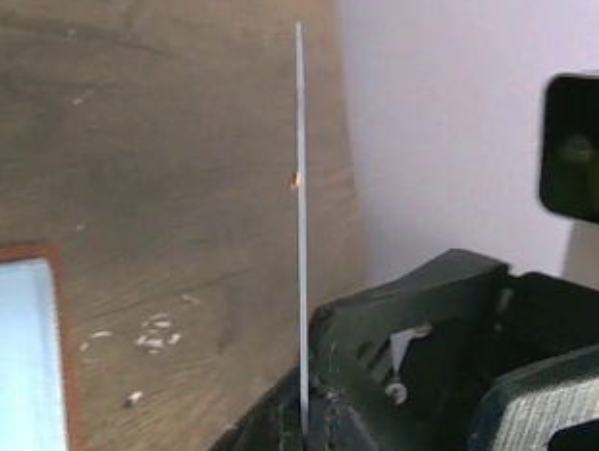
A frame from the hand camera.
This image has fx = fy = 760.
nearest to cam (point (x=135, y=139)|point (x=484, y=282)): point (x=484, y=282)
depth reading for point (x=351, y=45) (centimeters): 72.3
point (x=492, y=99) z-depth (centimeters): 69.7
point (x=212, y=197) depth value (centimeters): 40.5
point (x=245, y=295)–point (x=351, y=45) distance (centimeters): 36.7
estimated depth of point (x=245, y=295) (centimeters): 43.6
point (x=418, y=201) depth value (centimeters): 72.8
